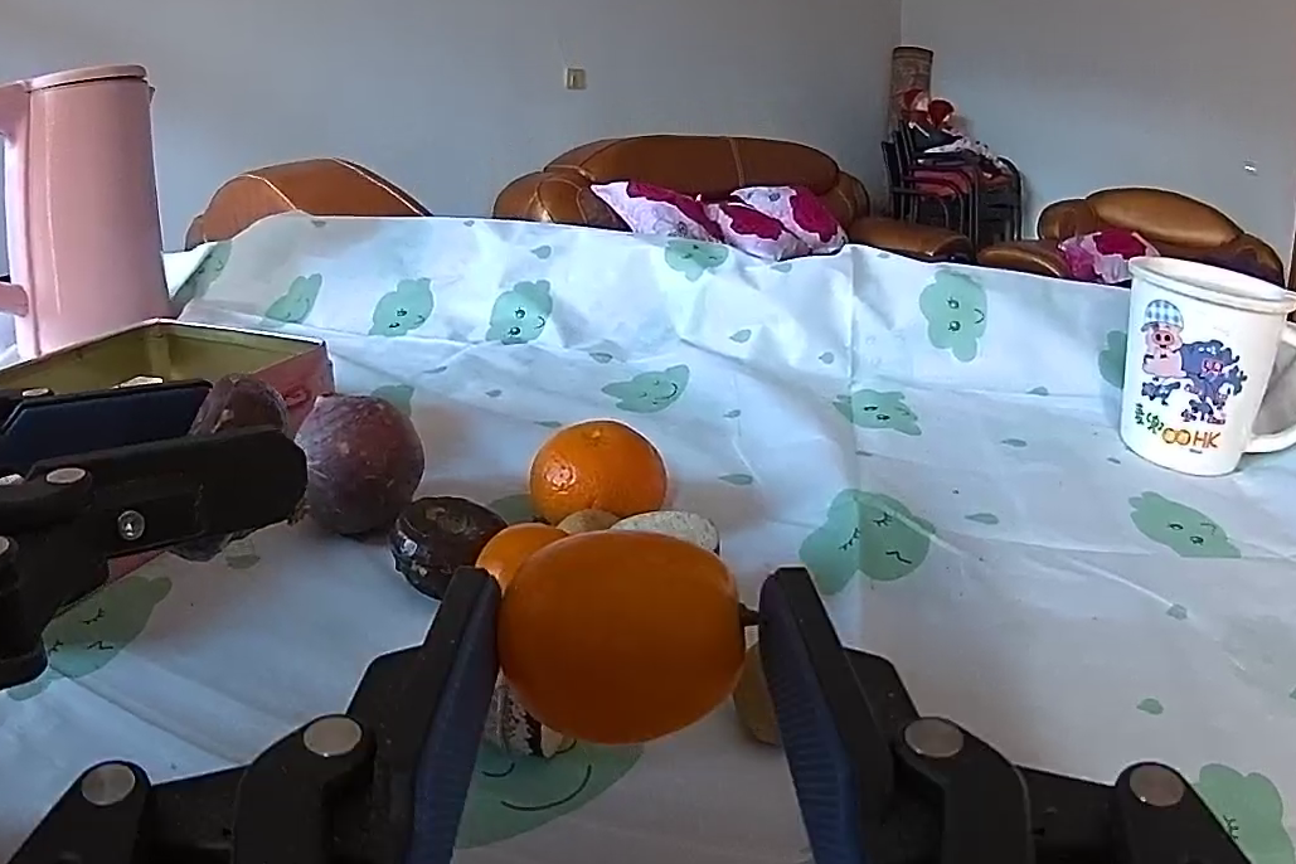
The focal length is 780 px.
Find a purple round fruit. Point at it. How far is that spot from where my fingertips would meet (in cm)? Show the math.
Where the fingertips would meet: at (632, 602), depth ≈ 12.9 cm
Purple round fruit: at (367, 456), depth ≈ 24.5 cm
Ahead = object depth − fingertip depth = 24.5 − 12.9 = 11.6 cm
Right of the fingertips ≈ -8.7 cm
Down from the fingertips ≈ -1.4 cm
Distance = √(ahead² + right² + down²) = √(11.6² + (-8.7)² + (-1.4)²) = 14.6 cm
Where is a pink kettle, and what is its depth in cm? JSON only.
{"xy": [87, 275], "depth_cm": 46.4}
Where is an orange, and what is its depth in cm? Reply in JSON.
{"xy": [619, 632], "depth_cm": 10.5}
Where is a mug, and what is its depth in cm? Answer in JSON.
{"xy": [1207, 331], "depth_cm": 28.9}
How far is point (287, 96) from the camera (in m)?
2.304
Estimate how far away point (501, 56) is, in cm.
278.3
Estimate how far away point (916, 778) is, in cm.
7.0
